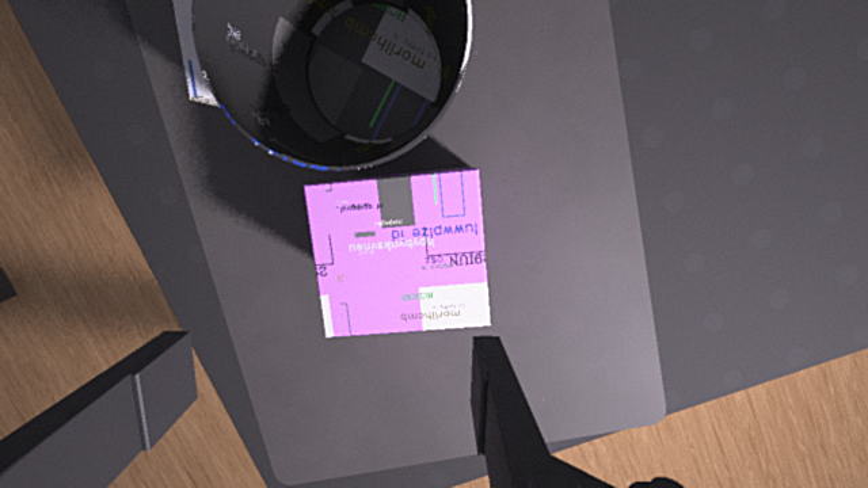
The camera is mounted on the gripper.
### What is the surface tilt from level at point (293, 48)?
75 deg

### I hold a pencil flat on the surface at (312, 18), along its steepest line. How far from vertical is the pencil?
16 deg

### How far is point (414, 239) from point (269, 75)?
5 in

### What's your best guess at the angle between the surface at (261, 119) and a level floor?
84 deg

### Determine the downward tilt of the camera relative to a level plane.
79 deg

